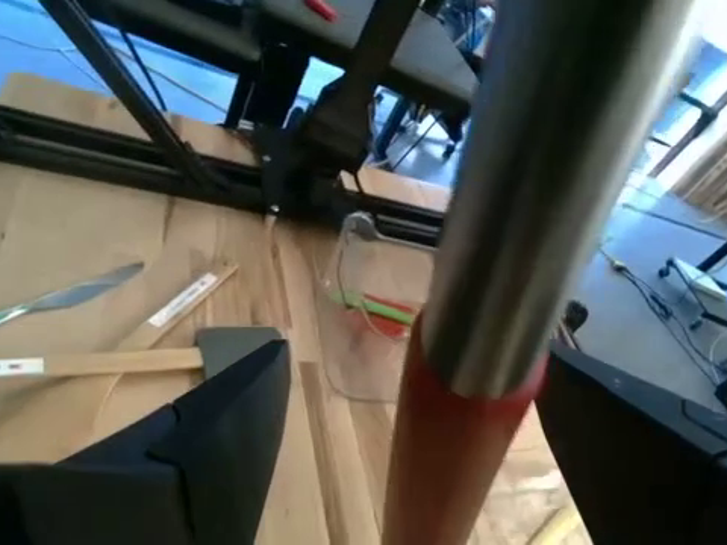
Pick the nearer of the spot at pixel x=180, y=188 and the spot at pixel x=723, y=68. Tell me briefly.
the spot at pixel x=180, y=188

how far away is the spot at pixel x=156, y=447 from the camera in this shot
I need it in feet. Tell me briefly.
The camera is 0.2 ft from the spot at pixel x=156, y=447.

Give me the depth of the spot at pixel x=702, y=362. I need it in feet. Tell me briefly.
Maybe 9.1 ft.

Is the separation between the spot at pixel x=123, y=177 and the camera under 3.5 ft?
Yes.

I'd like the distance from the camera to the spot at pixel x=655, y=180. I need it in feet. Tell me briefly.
Depth: 15.5 ft.

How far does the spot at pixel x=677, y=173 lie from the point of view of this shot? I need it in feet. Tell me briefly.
About 15.0 ft.

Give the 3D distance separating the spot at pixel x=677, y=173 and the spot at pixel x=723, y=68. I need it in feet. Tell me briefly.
Close to 3.1 ft.

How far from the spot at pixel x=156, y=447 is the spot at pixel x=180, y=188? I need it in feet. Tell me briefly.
Estimated: 1.8 ft.

